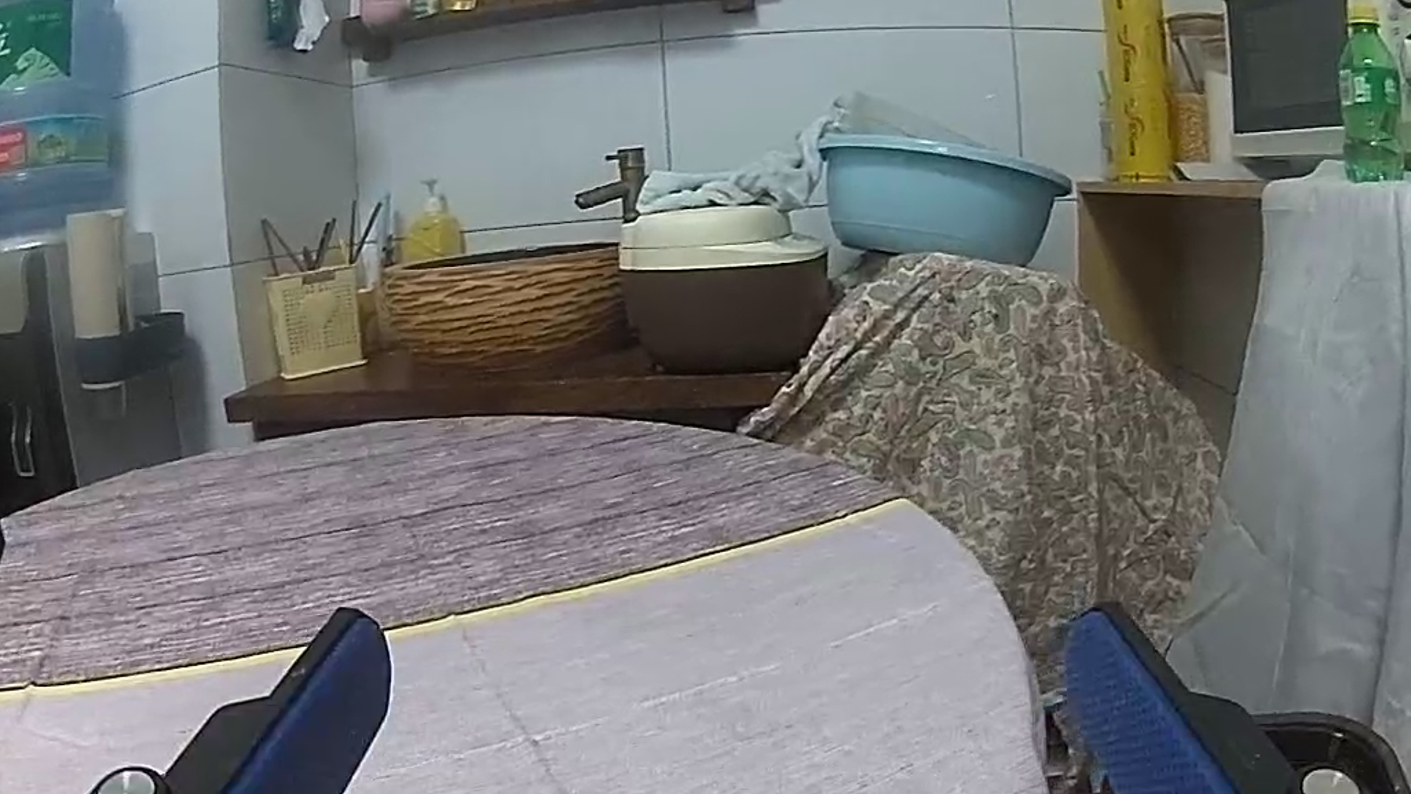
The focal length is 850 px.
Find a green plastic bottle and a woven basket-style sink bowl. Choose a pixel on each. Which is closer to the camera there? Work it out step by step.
Green plastic bottle: at (1371, 81), depth ≈ 52.9 cm
Woven basket-style sink bowl: at (537, 306), depth ≈ 103.5 cm
Comparison: 52.9 < 103.5
Closer to the camera: green plastic bottle
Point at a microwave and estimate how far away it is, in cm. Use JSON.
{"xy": [1287, 7], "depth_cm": 74.0}
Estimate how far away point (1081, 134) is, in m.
1.310
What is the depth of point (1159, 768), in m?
0.080
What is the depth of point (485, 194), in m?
1.421
